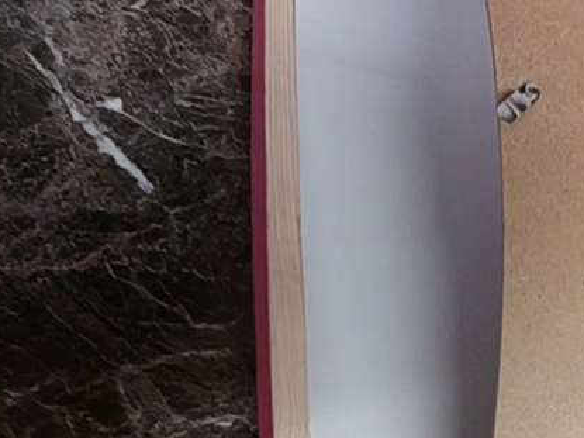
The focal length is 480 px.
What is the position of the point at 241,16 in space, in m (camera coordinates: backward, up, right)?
(-0.223, 0.100, -0.025)

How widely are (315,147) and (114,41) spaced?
0.104 meters

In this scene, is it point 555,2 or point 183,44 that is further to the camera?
point 183,44

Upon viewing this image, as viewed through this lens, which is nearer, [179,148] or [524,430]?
[524,430]

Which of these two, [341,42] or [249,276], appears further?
[341,42]

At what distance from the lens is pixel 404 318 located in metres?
0.215

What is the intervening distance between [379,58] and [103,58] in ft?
0.461

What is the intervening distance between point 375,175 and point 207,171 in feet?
0.263

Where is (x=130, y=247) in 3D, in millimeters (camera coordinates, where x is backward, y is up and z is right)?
(-179, -10, -63)

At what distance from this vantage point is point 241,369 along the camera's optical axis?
18.3cm

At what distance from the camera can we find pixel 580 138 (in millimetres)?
153

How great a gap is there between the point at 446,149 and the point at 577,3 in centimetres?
11.1

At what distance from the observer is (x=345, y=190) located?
0.716ft

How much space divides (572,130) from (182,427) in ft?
0.601

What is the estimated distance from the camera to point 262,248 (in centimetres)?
19.3

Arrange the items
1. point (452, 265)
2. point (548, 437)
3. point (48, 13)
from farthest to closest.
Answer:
point (452, 265) > point (48, 13) > point (548, 437)

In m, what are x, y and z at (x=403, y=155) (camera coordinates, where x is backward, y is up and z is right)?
(-0.237, 0.032, 0.056)

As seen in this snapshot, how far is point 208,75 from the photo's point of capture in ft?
0.685

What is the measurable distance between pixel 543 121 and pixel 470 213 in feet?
0.308

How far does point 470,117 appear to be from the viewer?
0.263 meters

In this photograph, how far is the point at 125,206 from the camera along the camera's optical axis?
7.19 inches

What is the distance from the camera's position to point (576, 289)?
0.151 m

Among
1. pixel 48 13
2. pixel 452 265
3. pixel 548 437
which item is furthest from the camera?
pixel 452 265
